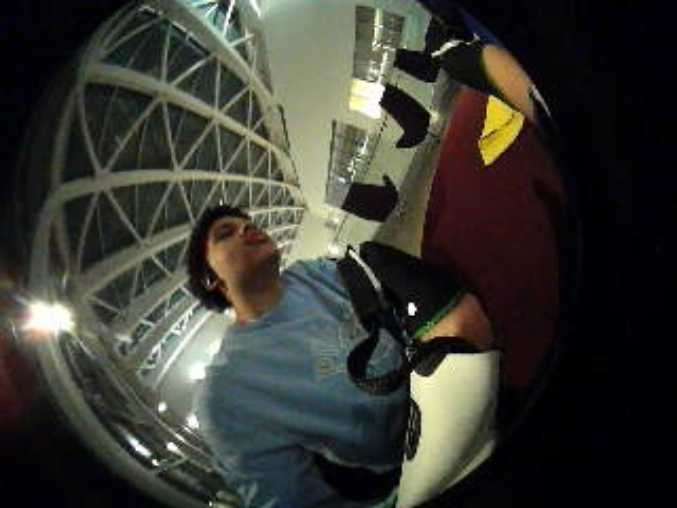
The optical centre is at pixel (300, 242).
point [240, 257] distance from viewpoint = 32 centimetres
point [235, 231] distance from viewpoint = 34 centimetres
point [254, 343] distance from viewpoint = 27 centimetres
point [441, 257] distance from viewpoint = 28 centimetres
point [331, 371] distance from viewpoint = 21 centimetres
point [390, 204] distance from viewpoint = 209 centimetres
